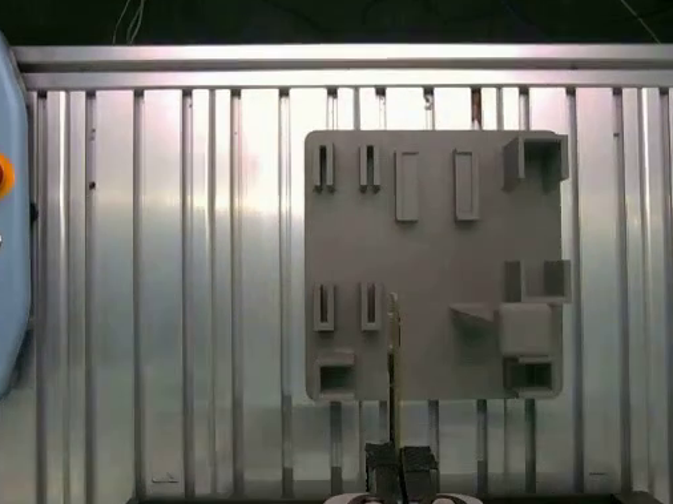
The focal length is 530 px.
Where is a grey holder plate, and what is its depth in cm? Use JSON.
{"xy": [438, 218], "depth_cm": 42.5}
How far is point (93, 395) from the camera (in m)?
0.42
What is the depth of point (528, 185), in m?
0.43
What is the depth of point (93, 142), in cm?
43.5
